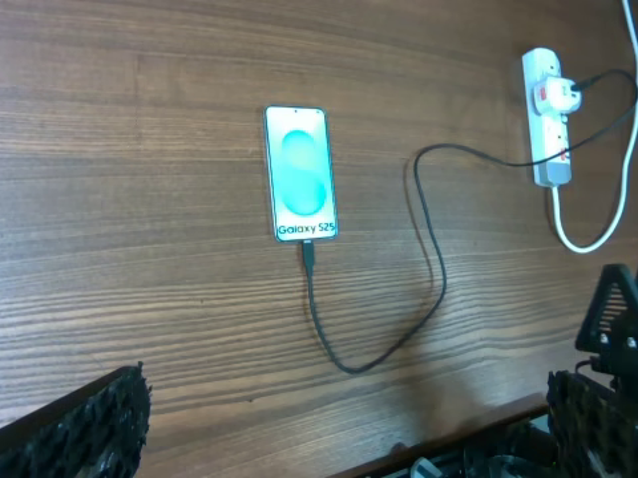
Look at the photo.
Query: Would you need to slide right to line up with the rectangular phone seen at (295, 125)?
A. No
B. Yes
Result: A. No
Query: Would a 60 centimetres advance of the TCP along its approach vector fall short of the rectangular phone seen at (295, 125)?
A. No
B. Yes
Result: A. No
